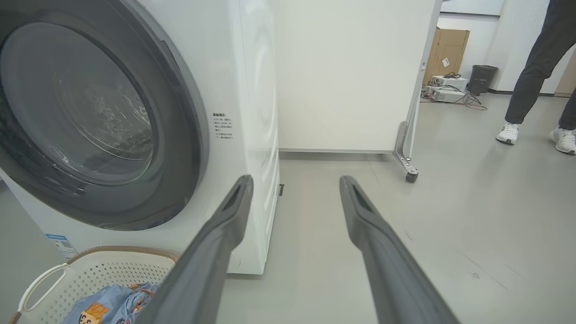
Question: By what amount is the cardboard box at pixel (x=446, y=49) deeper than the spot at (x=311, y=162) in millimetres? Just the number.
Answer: 1286

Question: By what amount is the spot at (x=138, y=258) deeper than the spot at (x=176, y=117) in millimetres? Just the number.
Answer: 209

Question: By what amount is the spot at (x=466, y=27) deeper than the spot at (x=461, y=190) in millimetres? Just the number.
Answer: 1451

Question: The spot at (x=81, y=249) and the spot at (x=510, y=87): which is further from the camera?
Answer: spot at (x=510, y=87)

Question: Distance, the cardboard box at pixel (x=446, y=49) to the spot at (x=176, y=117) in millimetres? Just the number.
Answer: 3228

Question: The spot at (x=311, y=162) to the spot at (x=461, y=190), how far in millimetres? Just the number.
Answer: 678

